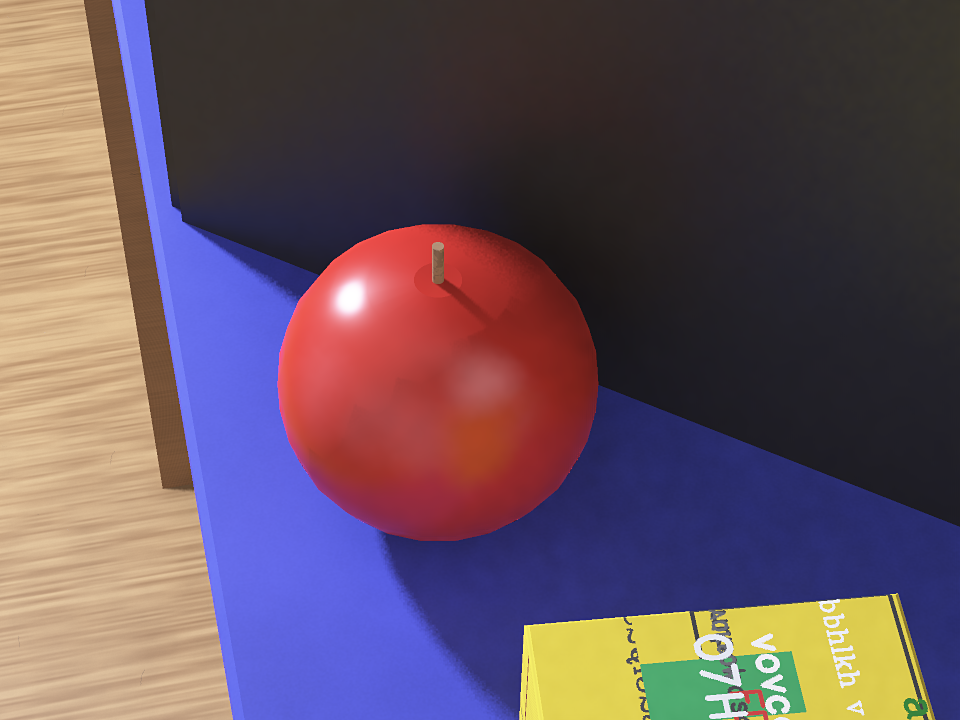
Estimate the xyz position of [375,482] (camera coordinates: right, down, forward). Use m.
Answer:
(-0.022, 0.026, 0.443)

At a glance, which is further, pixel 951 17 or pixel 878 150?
pixel 878 150

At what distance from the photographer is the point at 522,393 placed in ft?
1.439

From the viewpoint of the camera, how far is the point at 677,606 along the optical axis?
0.470 meters

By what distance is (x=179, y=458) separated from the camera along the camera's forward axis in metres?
1.389

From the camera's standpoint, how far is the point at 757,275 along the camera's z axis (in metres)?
0.460

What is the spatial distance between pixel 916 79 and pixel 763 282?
0.236 feet

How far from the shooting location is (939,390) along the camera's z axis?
45.8cm

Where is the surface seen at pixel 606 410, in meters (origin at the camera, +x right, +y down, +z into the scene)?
(0.031, 0.012, 0.507)

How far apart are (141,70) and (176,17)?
9.7cm

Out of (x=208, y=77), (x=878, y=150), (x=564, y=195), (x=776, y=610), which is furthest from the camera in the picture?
(x=208, y=77)

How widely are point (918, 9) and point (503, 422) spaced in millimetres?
119

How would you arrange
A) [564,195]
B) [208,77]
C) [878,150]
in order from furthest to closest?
1. [208,77]
2. [564,195]
3. [878,150]

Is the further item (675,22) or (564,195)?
(564,195)

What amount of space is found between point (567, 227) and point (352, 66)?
0.200 ft

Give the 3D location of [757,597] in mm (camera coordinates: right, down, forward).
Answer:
(62, 53, 472)

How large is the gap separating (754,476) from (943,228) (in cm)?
9.2

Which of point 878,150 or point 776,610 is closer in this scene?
point 776,610

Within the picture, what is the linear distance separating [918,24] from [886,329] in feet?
0.268

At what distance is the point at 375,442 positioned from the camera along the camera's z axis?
1.437ft

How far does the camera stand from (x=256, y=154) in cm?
51.4

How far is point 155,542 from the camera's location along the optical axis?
4.524ft

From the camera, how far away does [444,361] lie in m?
0.435
